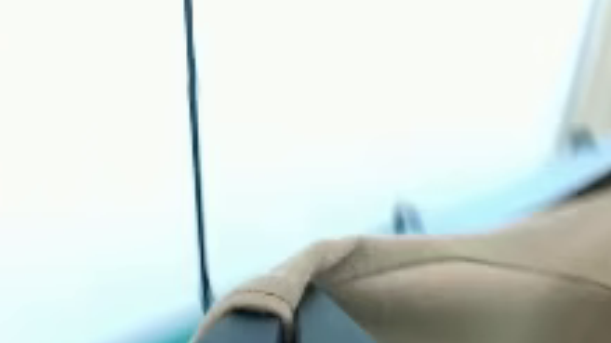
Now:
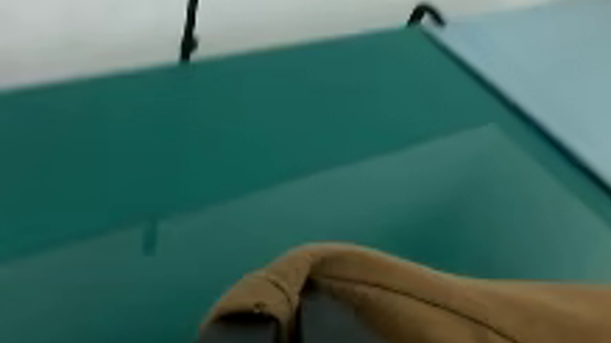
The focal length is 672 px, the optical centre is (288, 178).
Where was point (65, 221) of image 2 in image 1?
out of view
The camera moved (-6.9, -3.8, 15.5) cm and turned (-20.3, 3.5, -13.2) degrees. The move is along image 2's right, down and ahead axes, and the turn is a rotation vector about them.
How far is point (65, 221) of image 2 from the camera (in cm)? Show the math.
Match in image 1: out of view, so can't triangulate
Estimated depth ≈ 80.5 cm
